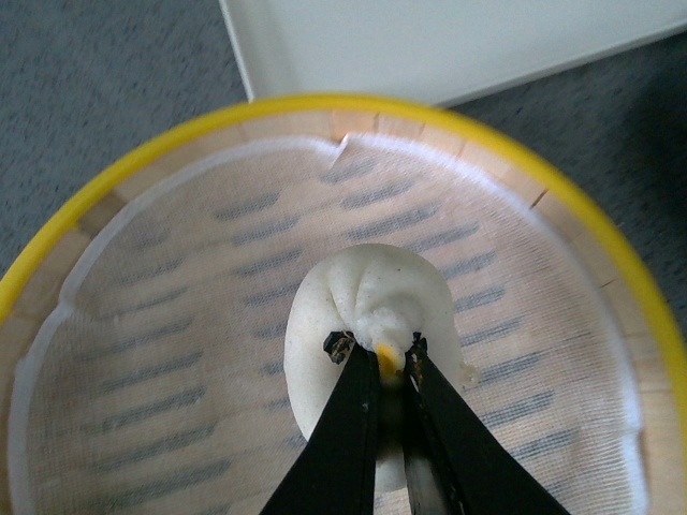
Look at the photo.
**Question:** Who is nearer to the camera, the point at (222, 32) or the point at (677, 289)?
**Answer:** the point at (677, 289)

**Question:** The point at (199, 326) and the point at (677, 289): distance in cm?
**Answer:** about 20.4 cm

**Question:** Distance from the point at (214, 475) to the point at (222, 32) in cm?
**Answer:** about 24.2 cm

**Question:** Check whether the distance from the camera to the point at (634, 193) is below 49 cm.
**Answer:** yes

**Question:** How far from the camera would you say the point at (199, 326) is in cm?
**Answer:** about 16.7 cm

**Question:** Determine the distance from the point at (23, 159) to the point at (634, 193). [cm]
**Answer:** about 32.2 cm

